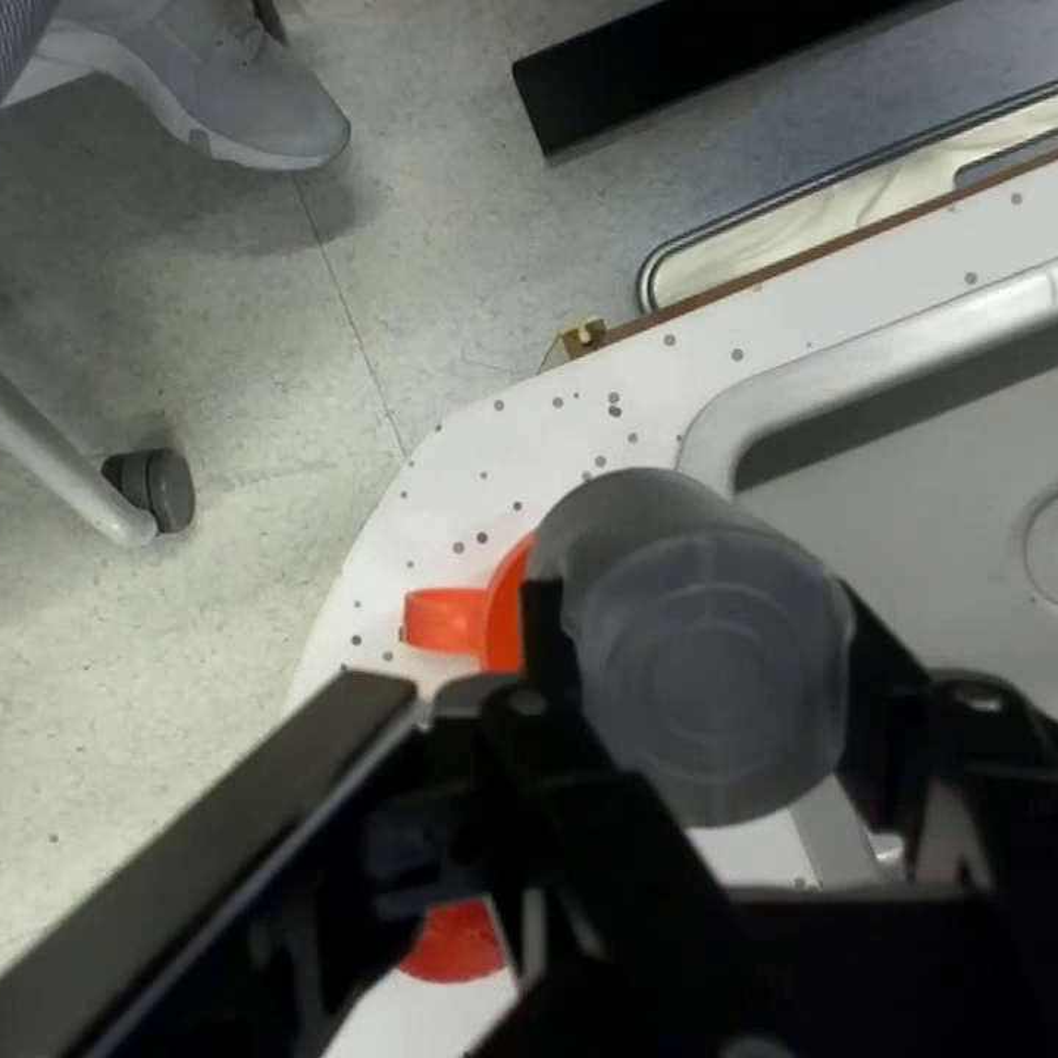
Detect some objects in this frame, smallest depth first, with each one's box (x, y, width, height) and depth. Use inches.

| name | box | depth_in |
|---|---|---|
| orange mug | [403, 533, 130, 139] | 9.3 |
| gray shoe | [37, 0, 313, 169] | 25.9 |
| black rectangular object | [511, 0, 418, 156] | 31.5 |

